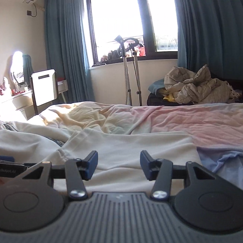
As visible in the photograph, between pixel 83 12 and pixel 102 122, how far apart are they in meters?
1.902

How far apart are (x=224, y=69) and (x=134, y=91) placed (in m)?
1.195

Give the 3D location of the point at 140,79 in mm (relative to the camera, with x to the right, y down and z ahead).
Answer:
(241, -529, 1689)

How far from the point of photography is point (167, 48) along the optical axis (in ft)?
5.202

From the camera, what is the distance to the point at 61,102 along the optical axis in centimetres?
182.8

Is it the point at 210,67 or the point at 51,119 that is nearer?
the point at 51,119

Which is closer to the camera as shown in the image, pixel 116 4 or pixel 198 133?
pixel 198 133

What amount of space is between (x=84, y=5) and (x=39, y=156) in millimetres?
2180

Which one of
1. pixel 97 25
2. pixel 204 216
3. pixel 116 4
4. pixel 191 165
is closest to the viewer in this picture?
pixel 204 216

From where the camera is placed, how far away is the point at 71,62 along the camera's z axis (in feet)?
5.696

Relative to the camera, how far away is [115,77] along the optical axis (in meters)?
1.744

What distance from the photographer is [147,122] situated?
461 mm

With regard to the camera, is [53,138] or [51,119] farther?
[51,119]

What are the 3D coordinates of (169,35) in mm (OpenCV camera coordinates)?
(626, -1130, 1499)

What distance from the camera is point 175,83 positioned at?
1.234 meters

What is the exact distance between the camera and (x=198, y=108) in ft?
1.713

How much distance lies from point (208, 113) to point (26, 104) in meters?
1.479

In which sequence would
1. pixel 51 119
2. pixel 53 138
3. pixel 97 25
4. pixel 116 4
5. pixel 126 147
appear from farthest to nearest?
1. pixel 97 25
2. pixel 116 4
3. pixel 51 119
4. pixel 53 138
5. pixel 126 147

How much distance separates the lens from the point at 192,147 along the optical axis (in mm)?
250

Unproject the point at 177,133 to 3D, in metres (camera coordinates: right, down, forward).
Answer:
(0.135, 0.030, 0.318)

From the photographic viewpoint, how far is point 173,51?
4.978 feet

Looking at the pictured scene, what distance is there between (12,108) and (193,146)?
1.386 metres

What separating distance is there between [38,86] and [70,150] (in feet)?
4.065
